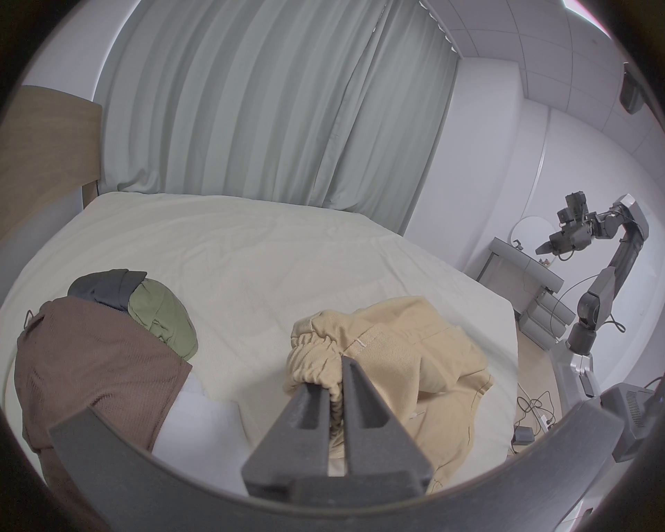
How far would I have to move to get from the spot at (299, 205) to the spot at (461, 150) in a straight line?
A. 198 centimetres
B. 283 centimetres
A.
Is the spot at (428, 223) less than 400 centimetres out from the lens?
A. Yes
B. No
A.
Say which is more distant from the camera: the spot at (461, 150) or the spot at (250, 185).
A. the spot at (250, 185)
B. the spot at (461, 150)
B.
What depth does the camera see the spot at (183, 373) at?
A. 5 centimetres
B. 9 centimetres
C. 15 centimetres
C.
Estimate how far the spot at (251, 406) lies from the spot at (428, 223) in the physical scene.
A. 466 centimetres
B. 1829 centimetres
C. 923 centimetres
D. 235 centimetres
D.
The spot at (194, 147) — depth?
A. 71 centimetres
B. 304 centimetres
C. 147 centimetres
A.
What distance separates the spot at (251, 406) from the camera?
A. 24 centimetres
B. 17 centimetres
B.
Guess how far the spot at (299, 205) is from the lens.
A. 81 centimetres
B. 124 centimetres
B.
